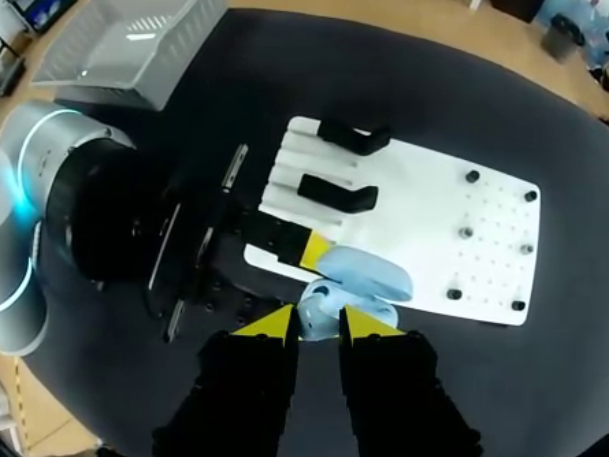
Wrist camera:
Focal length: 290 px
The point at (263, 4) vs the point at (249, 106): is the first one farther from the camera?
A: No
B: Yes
B

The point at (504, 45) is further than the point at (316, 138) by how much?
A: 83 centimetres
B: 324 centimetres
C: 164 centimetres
A

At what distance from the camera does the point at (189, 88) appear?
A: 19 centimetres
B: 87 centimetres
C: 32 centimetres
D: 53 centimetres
C

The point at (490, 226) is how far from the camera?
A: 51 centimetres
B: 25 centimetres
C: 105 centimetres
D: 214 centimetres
B

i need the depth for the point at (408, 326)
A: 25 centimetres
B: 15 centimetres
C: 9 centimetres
A

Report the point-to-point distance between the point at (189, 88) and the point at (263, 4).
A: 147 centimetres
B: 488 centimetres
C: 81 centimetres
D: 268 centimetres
A

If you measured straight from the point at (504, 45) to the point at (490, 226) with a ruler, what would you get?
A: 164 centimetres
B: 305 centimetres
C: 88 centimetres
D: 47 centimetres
A

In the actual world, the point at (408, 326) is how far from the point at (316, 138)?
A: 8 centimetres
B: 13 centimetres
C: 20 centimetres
C

